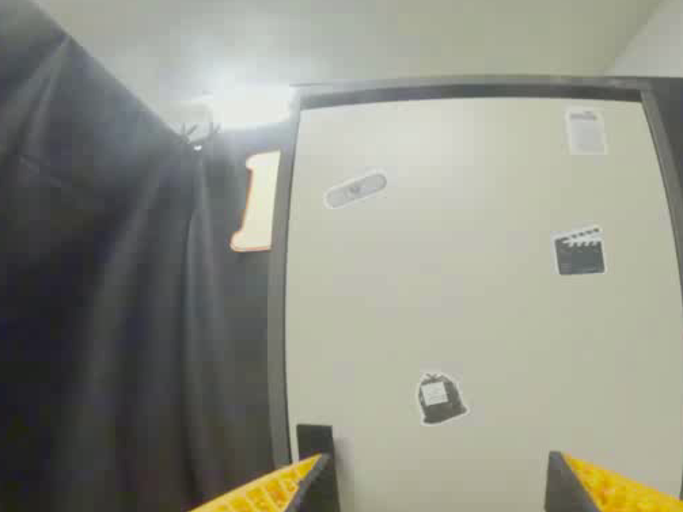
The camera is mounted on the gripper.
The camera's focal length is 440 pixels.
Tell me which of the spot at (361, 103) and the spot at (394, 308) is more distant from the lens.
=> The spot at (361, 103), I'd say.
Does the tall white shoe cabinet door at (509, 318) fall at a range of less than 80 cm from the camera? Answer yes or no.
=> Yes
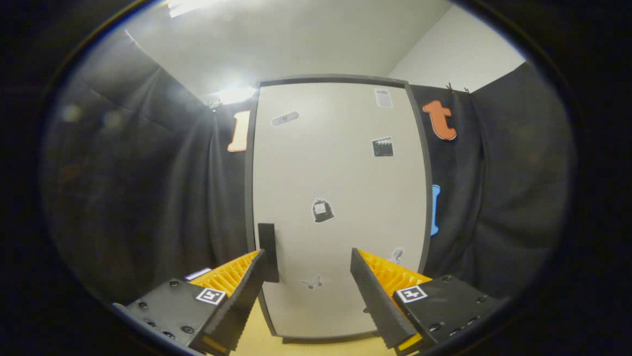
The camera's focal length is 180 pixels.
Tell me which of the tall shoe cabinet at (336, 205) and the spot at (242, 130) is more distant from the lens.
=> The spot at (242, 130), I'd say.
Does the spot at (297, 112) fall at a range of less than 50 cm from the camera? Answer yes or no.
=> Yes
